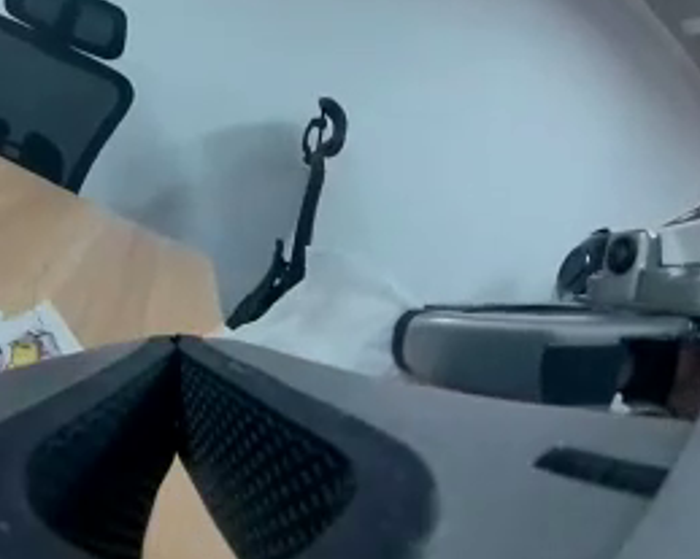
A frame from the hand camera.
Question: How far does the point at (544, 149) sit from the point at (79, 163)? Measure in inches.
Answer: ~81.0 inches

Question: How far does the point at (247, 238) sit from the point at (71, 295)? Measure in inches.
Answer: ~48.3 inches

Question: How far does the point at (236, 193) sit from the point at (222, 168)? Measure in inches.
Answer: ~4.3 inches

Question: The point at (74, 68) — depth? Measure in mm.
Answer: ~786 millimetres

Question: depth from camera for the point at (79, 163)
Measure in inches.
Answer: ~34.6 inches

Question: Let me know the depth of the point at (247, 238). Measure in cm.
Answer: ~157.9 centimetres

